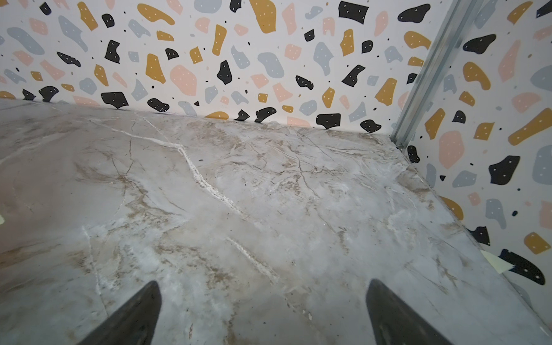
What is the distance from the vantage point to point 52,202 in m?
0.23

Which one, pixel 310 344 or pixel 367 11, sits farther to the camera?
pixel 367 11

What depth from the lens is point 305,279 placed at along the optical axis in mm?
207

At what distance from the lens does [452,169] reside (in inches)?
15.30

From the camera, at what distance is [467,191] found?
36.0 centimetres

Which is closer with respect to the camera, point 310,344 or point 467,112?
point 310,344

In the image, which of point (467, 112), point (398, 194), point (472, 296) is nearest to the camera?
point (472, 296)

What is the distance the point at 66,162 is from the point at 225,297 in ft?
1.01

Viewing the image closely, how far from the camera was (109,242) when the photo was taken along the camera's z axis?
207 millimetres

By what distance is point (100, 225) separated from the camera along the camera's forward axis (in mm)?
220

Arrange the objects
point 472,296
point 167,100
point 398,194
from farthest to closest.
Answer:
point 167,100 → point 398,194 → point 472,296

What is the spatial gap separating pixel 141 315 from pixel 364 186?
12.35 inches

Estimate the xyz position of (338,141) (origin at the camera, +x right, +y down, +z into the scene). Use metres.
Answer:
(0.124, -0.058, 0.428)

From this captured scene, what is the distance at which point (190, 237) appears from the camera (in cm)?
22.4

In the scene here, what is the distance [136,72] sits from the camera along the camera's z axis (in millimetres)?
434

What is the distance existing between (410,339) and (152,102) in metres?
0.56

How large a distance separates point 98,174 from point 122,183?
0.145 ft

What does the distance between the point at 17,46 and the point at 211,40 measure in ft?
1.32

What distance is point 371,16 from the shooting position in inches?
15.26

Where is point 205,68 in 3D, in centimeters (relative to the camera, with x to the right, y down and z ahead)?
(-15.1, -20.6, 43.3)

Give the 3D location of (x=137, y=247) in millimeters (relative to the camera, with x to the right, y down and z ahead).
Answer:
(-143, 73, 207)

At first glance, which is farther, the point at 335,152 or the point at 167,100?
the point at 167,100

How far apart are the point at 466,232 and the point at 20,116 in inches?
29.67
